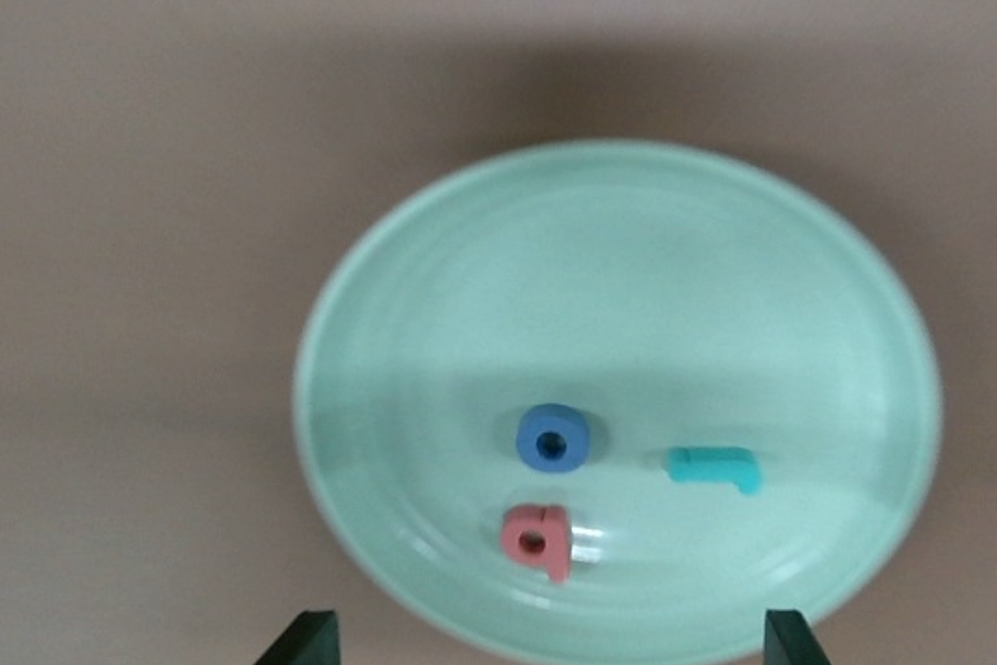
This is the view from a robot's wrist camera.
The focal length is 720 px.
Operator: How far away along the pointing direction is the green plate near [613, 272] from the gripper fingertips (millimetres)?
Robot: 66 mm
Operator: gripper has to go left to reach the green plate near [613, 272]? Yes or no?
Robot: no
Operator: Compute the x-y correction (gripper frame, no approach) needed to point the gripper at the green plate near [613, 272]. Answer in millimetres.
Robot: right: 14 mm and up: 82 mm
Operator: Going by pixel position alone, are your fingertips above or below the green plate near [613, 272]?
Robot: below
